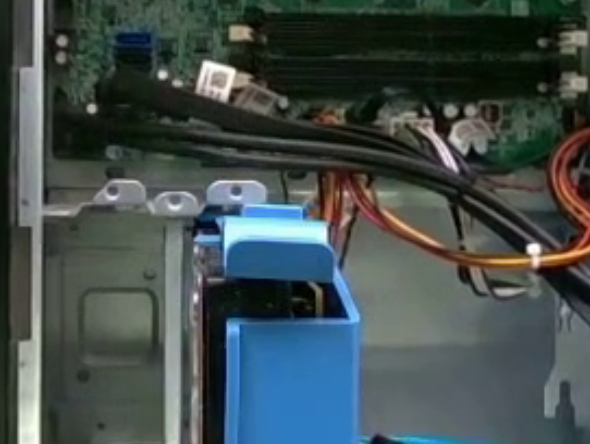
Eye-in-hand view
How far from the camera would you say the point at [532, 157] is? A rough figure will do.

about 41 cm

How far is the point at [120, 399] from me, looking through this camera? A rough figure will do.

about 40 cm

camera to the point at [508, 316] distance pls
A rough figure will do.

about 43 cm

The point at [253, 57]: less than 20 cm from camera?

nope

depth from camera for the point at [257, 231]
A rough figure will do.

about 13 cm

Can you tell if the point at [375, 244] is closer to the camera than the point at [279, 307]?

nope

